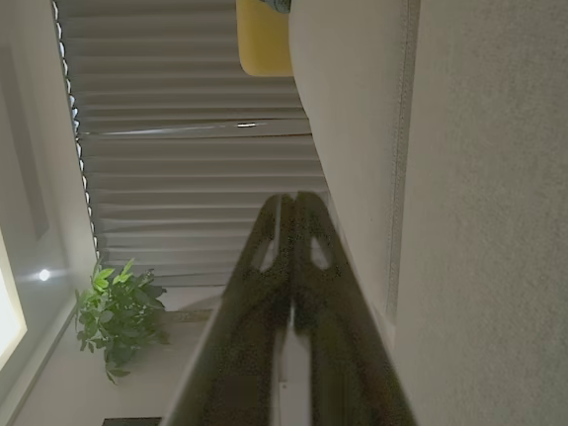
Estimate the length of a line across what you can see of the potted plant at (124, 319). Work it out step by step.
True size ≈ 65.8 cm
Endpoints: (92, 278), (145, 346)
Size in pixels = √((145 − 92)² + (346 − 278)²) = 86 px
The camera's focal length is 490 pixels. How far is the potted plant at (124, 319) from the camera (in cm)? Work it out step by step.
Distance from the camera = focal length × true size ÷ size in pixels = 490 × 65.8 ÷ 86 = 374.9 cm
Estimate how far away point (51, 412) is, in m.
3.240
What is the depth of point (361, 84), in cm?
71.9
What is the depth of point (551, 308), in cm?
19.8
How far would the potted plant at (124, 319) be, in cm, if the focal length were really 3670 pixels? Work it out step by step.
Distance from the camera = focal length × true size ÷ size in pixels = 3670 × 65.8 ÷ 86 = 2808.0 cm
